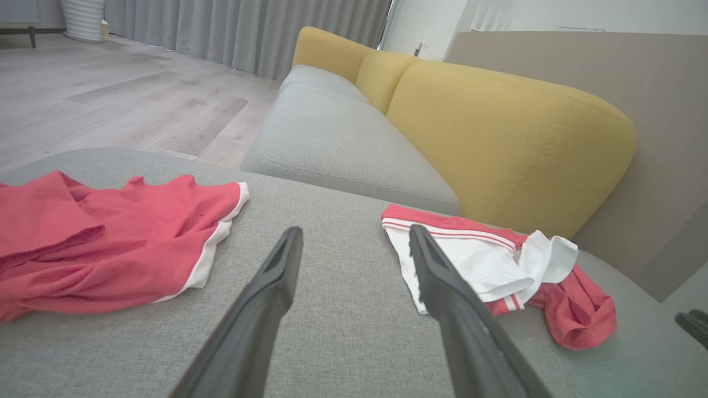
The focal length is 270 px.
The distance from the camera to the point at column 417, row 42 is 219 cm.
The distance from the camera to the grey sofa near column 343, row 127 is 82 cm.
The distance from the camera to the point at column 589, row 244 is 72 cm.
